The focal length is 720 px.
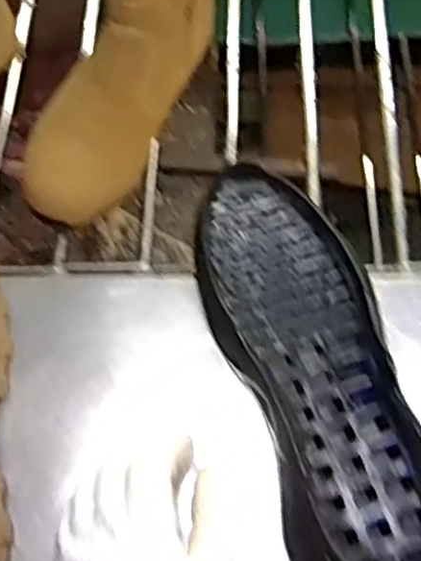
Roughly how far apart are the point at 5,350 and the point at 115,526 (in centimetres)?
15.9

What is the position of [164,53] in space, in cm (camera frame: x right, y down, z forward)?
(-3.7, -18.5, 56.7)

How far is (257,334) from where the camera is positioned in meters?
0.514

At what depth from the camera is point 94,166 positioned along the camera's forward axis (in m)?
0.562

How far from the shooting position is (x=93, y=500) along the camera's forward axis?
17.54 inches

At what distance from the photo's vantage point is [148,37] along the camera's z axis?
54.3cm

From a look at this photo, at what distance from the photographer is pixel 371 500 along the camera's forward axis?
1.568 feet

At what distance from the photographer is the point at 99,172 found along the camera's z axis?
562 mm

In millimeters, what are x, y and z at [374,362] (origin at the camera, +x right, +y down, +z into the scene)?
(109, 53, 499)

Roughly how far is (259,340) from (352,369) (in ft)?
0.217

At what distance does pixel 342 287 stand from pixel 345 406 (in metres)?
0.083

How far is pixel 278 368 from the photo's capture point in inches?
19.90

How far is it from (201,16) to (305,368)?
12.03 inches

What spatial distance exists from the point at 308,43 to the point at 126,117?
0.212 meters

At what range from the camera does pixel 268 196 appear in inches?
21.53

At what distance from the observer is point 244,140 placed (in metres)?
1.079

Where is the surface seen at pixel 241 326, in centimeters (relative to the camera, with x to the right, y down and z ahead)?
(2.2, 3.1, 51.5)

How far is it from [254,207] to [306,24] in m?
0.231
